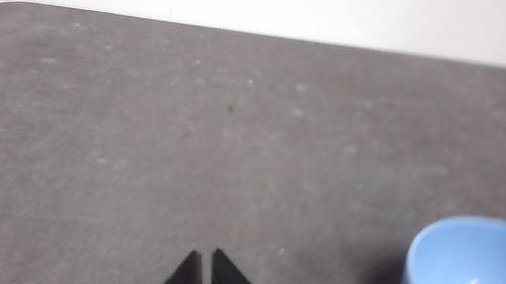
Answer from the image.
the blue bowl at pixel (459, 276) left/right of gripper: right
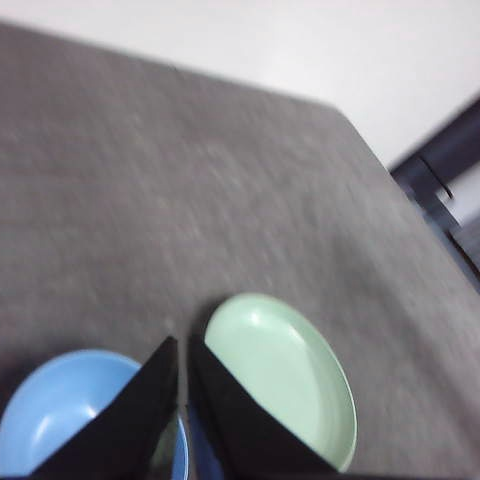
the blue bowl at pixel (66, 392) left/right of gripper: left
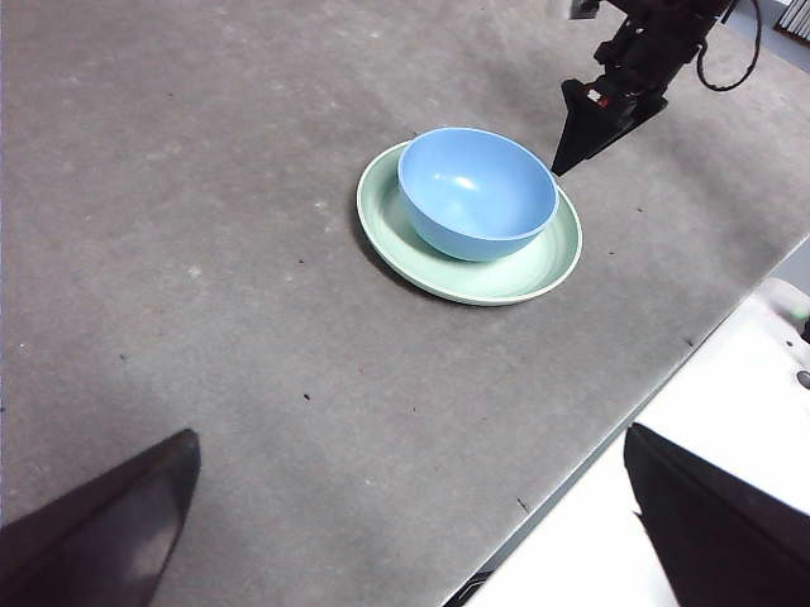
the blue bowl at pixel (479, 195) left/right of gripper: right
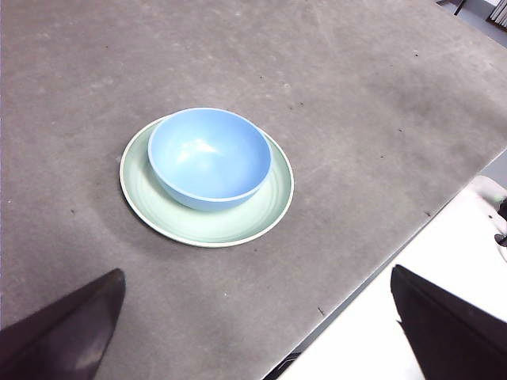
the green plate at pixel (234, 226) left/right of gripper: left
